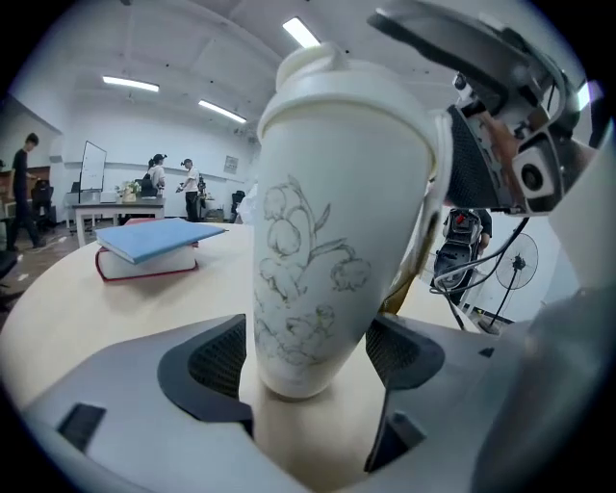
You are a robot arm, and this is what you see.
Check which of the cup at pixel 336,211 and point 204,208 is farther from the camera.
I'd go with point 204,208.
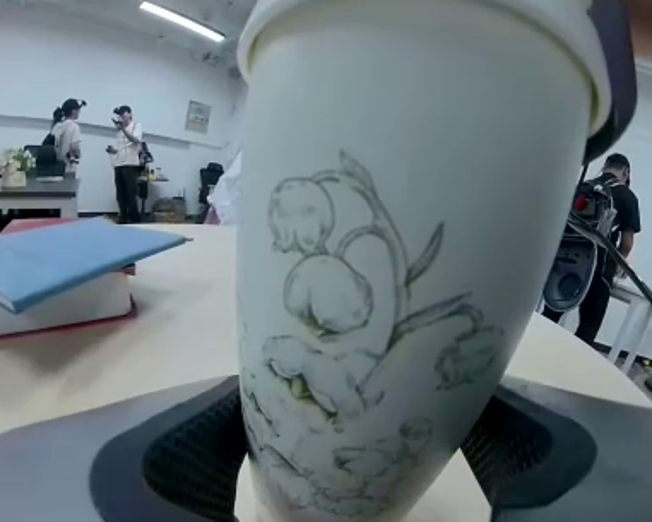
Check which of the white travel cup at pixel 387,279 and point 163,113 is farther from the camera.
I'd go with point 163,113.
